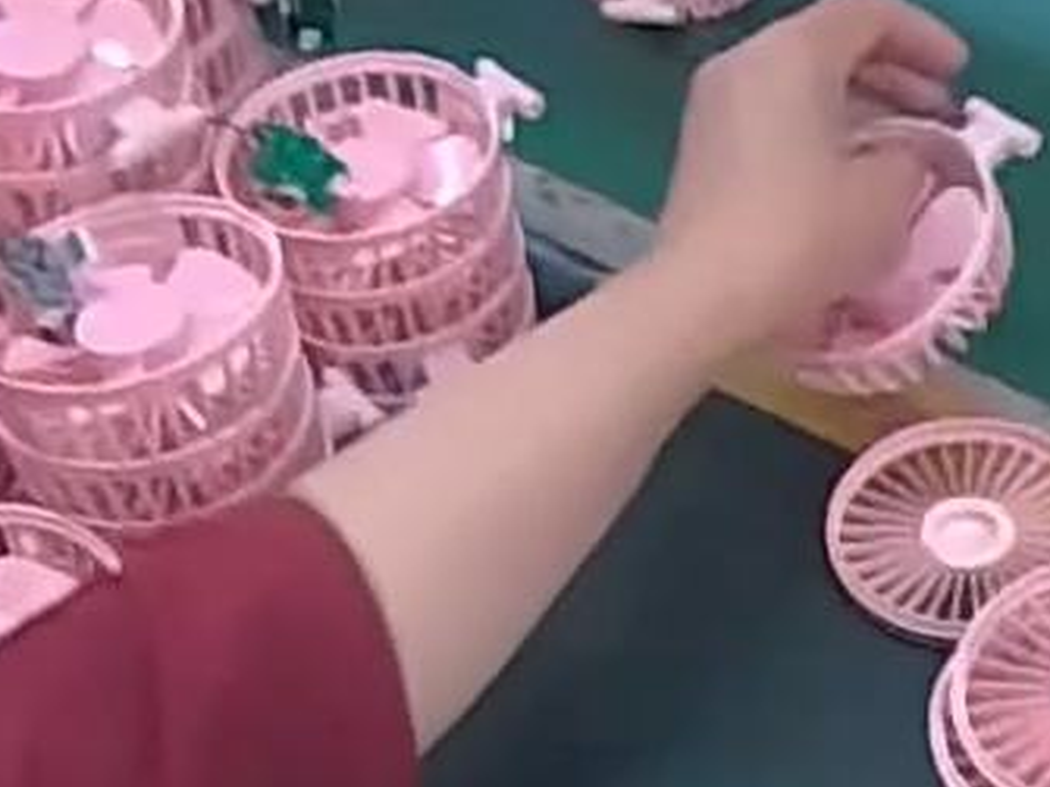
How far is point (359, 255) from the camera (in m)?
0.616
